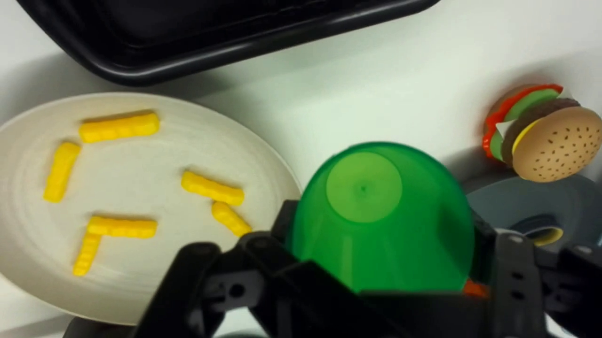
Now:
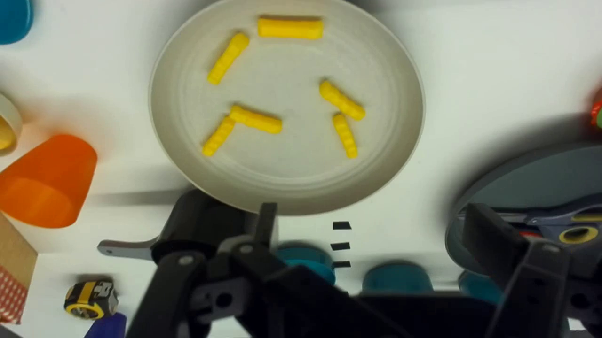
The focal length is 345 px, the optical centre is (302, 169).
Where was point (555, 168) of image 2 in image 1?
[471, 205]
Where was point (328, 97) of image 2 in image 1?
[193, 189]
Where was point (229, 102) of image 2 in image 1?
[84, 214]
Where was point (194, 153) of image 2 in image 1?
[65, 276]
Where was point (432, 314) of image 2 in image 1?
on the gripper
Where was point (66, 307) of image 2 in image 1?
out of view
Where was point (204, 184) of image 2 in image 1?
[83, 308]
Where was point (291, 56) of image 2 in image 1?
[138, 153]
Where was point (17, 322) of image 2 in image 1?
out of view
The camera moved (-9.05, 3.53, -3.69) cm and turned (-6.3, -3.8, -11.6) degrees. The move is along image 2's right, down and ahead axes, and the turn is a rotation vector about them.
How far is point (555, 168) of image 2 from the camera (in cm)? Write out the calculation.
Match in image 1: (471, 205)
Lens distortion: small
With the camera's turn undone = (471, 205) rotated by (6.3, 3.8, 11.6) degrees = (491, 204)
Disparity in x = 491 - 555 = -64 px
Pixels from centre = 491 - 302 = 189 px
Depth = (focal length * move right - pixels from centre * move ahead) / disparity = (345 * (-9.05) - 189 * (-3.69)) / (-64) = (-3122.25 - (-697.41)) / (-64) = -2424.84 / (-64) = 37.9 cm
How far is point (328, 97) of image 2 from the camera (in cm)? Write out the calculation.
Match in image 1: (193, 189)
Lens distortion: small
With the camera's turn undone = (193, 189) rotated by (6.3, 3.8, 11.6) degrees = (219, 132)
Disparity in x = 219 - 328 = -109 px
Pixels from centre = 219 - 302 = -83 px
Depth = (focal length * move right - pixels from centre * move ahead) / disparity = (345 * (-9.05) - (-83) * (-3.69)) / (-109) = (-3122.25 - 306.27) / (-109) = -3428.52 / (-109) = 31.5 cm
